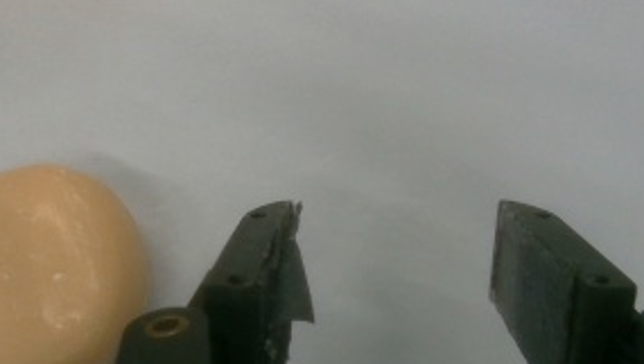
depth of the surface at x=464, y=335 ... 5.3 inches
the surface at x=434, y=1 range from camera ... 6.6 inches
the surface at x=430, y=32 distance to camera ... 6.4 inches
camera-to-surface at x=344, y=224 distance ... 5.6 inches
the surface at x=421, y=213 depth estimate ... 5.7 inches
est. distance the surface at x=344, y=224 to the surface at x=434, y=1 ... 3.3 inches
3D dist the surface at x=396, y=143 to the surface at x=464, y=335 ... 2.4 inches
